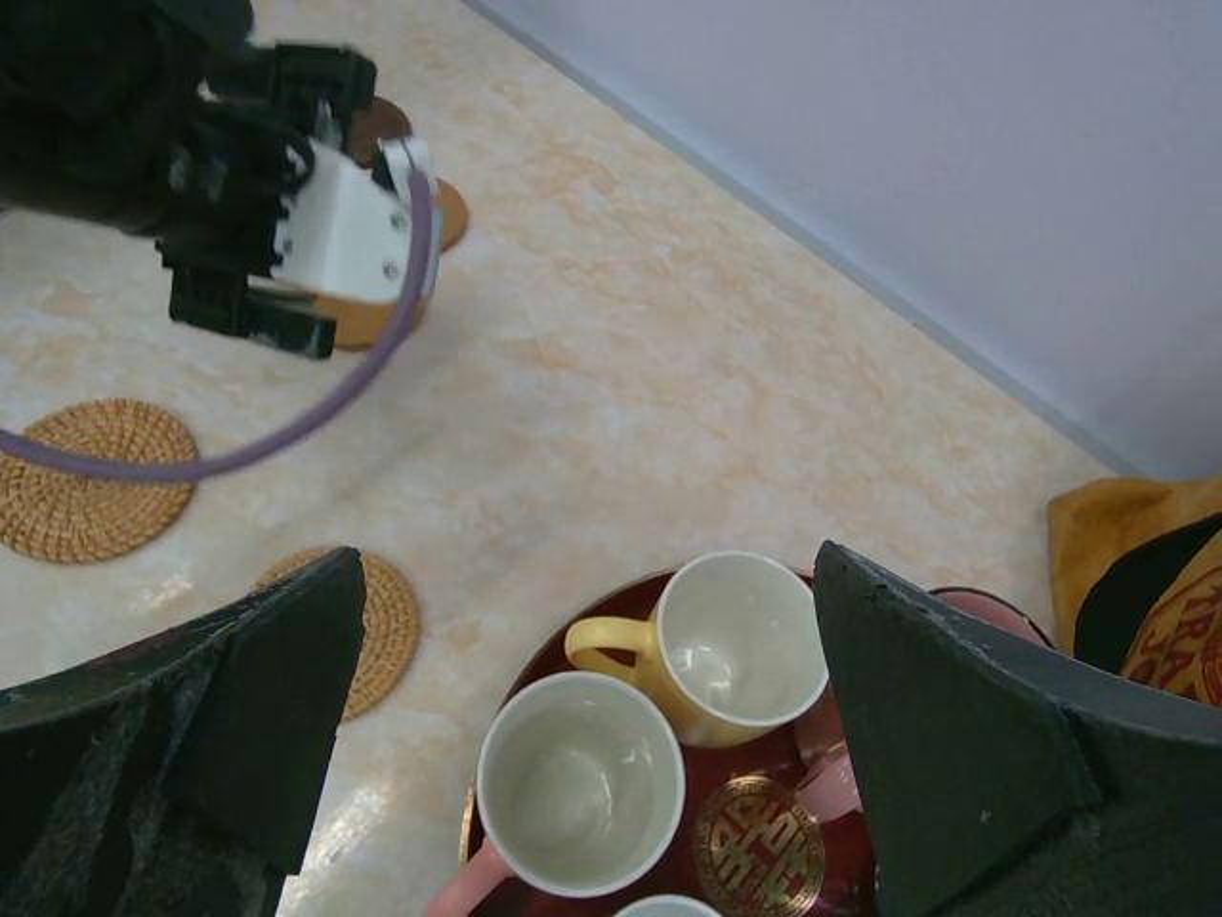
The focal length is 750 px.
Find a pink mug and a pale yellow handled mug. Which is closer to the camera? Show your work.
Pink mug: at (825, 791), depth ≈ 30.7 cm
Pale yellow handled mug: at (732, 663), depth ≈ 41.1 cm
Comparison: 30.7 < 41.1
Answer: pink mug
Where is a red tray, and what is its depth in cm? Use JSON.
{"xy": [749, 854], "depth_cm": 38.0}
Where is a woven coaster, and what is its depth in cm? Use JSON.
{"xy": [62, 516], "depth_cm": 41.2}
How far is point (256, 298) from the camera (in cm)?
36.1
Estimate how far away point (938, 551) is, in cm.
49.6
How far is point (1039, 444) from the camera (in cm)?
55.8
